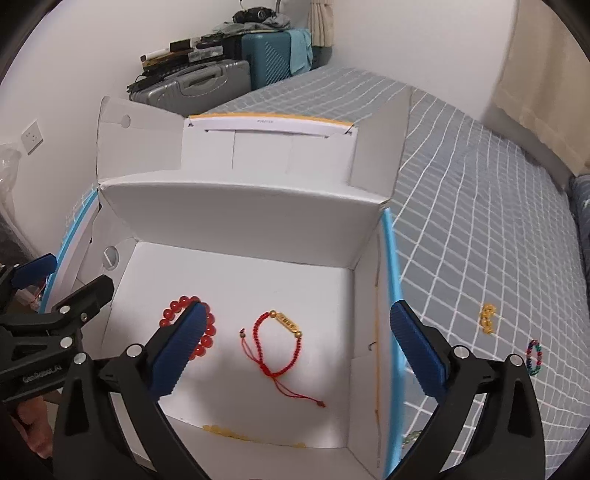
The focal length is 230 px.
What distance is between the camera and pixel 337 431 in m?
0.173

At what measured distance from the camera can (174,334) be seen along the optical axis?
0.245ft

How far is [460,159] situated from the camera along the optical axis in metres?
0.548

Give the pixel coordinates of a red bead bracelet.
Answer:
[173,310]

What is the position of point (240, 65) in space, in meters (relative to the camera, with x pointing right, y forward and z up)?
(-0.232, 0.650, 0.663)

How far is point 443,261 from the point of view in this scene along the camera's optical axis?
1.030 feet

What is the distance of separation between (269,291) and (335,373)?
123 millimetres

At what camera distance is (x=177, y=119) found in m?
0.347

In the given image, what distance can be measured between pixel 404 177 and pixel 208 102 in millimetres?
689

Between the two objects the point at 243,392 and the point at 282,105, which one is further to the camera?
the point at 282,105

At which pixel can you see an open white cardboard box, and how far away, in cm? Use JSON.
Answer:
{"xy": [239, 229], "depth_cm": 24.3}

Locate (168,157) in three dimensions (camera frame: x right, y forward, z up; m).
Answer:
(-0.249, 0.352, 0.156)

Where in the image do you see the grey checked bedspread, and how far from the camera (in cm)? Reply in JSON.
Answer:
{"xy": [479, 222], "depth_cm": 38.8}

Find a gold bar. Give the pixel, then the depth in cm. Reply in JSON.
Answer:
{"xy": [286, 323], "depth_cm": 23.8}

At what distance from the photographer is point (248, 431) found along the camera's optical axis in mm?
169

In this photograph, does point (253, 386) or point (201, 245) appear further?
point (201, 245)

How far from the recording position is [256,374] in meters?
0.207

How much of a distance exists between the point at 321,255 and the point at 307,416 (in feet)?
0.607

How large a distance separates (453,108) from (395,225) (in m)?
0.861

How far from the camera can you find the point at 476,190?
18.15 inches

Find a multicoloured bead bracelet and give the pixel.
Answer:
(534, 357)

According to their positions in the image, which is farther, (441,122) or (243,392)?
(441,122)
